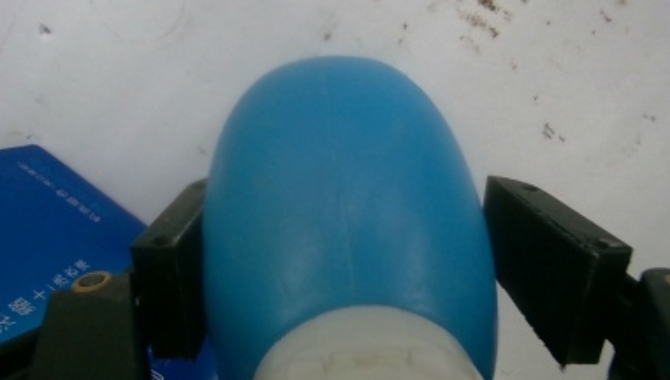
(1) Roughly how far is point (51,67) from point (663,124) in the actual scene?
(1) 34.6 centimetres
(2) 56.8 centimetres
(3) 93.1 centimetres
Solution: 1
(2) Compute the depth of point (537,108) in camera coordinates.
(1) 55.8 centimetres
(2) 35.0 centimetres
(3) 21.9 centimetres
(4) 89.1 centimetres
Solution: 3
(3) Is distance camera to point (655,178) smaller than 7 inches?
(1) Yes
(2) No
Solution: 2
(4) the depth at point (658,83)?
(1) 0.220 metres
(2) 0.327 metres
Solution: 1
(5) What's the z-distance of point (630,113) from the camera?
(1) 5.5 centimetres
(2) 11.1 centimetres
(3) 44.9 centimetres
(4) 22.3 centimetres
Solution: 4
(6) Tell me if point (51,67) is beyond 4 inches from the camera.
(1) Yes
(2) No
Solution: 1
